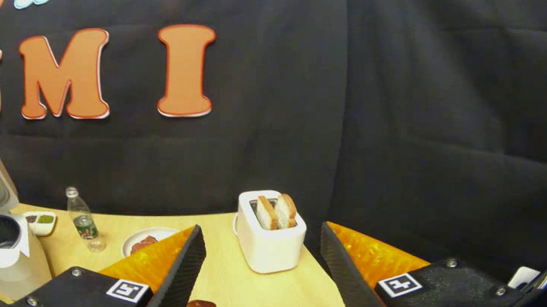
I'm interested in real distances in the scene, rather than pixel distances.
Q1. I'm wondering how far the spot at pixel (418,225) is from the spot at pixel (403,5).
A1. about 0.791 metres

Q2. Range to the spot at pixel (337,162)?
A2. about 0.892 metres

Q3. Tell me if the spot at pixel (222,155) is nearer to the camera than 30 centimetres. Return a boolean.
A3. false

